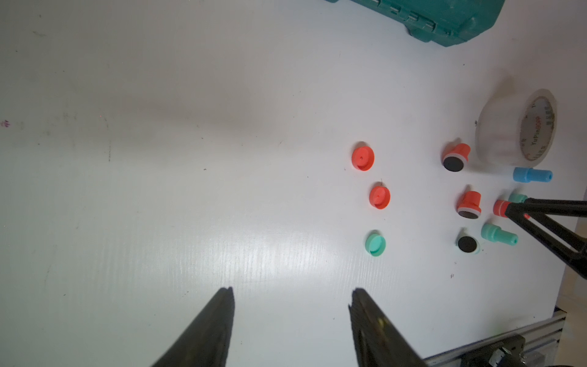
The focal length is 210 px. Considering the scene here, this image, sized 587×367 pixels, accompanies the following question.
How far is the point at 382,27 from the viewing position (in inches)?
8.88

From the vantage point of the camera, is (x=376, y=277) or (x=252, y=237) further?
(x=376, y=277)

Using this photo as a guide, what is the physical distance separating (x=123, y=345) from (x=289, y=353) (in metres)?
0.17

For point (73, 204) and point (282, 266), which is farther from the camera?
point (282, 266)

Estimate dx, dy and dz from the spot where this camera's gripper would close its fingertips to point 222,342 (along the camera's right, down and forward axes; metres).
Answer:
(-0.028, 0.009, -0.014)

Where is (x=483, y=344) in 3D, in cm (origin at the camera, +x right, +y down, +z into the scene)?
(37.2, 29.5, 39.7)

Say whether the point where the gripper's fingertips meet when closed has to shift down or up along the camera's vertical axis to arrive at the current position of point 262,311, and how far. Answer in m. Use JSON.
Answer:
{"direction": "down", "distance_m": 0.082}

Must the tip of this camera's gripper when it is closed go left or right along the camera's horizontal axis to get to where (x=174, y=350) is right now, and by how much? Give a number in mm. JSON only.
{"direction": "left", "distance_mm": 36}

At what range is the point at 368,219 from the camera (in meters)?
0.26

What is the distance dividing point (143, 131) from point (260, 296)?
18.5cm

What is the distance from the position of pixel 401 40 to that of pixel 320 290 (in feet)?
0.95

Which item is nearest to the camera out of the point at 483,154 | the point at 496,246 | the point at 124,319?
the point at 124,319

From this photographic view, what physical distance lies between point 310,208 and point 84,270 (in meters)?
0.20

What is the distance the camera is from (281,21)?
7.46 inches

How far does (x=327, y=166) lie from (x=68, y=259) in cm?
23.6

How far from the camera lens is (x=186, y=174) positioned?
0.18 m

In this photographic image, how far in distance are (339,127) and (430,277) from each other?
0.874 ft

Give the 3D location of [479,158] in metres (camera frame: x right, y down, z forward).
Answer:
(0.286, -0.035, 0.313)

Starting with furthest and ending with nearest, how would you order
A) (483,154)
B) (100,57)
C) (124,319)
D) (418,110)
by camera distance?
(483,154) > (418,110) > (124,319) > (100,57)

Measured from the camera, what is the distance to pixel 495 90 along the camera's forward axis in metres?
0.30

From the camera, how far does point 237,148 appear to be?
7.55 inches

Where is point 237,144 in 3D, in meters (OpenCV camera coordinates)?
(-0.052, -0.033, 0.191)

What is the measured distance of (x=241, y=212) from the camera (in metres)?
0.20

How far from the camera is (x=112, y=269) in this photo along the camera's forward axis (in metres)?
0.17

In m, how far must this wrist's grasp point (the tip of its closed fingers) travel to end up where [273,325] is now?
0.17

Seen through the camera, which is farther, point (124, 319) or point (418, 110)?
point (418, 110)

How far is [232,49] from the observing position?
0.586 feet
